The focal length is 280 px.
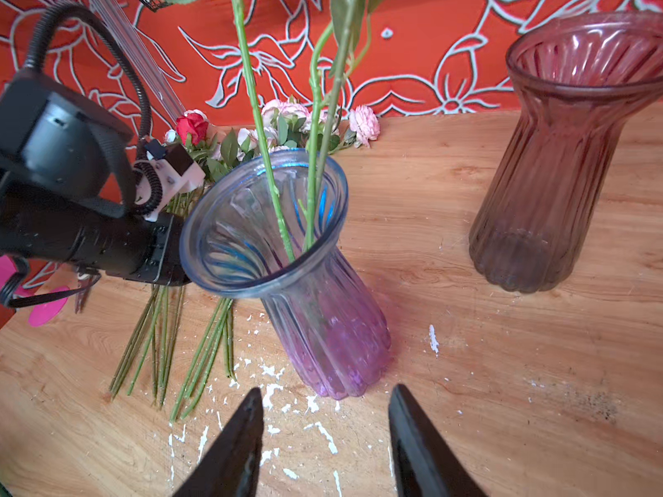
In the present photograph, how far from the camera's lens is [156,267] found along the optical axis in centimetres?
28.4

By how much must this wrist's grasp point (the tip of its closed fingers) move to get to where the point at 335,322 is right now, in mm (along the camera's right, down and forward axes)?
(2, 1, 107)

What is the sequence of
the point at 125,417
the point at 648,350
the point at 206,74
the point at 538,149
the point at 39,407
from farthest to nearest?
1. the point at 206,74
2. the point at 39,407
3. the point at 125,417
4. the point at 648,350
5. the point at 538,149

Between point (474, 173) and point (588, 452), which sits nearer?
point (588, 452)

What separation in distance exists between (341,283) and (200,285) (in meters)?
0.093

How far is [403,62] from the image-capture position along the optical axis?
1.748ft

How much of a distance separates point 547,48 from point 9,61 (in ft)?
2.801

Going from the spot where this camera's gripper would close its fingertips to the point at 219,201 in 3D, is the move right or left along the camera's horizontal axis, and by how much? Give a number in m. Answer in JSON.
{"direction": "left", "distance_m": 0.074}

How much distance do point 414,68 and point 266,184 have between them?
0.487m

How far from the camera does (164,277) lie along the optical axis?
291 mm

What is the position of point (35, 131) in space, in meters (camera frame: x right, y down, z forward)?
(-0.184, -0.068, 0.169)

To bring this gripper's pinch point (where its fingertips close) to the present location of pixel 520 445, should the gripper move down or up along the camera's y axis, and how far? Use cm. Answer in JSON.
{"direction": "down", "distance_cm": 10.7}

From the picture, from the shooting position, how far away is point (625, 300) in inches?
11.09

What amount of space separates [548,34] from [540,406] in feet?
0.932

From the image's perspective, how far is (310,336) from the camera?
0.662 ft

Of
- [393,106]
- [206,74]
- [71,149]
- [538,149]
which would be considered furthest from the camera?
[206,74]

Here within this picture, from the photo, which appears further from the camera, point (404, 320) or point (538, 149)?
point (404, 320)

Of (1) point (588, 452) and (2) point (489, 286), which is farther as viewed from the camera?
(2) point (489, 286)

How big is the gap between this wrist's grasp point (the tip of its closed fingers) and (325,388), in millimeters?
177

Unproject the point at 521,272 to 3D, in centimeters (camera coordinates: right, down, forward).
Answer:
(19.2, 2.3, 28.5)

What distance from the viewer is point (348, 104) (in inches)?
24.54

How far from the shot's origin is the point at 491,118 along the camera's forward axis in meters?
0.496

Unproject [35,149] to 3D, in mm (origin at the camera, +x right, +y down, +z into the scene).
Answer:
(-187, -58, 171)

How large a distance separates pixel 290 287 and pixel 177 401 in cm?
30.2

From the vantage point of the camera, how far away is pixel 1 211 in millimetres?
182

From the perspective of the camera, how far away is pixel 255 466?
86 mm

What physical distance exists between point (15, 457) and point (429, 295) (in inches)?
21.88
